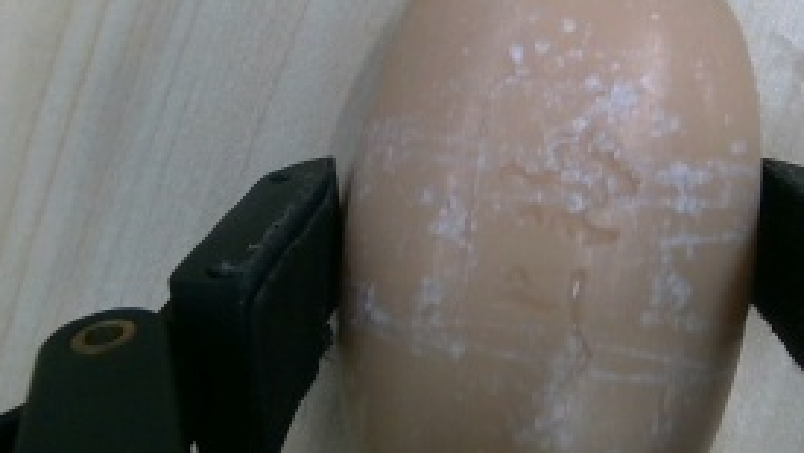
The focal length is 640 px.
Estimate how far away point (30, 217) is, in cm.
10.8
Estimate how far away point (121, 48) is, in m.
0.108
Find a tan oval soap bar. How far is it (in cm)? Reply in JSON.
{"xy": [556, 173], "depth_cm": 7.4}
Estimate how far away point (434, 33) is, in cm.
8.0
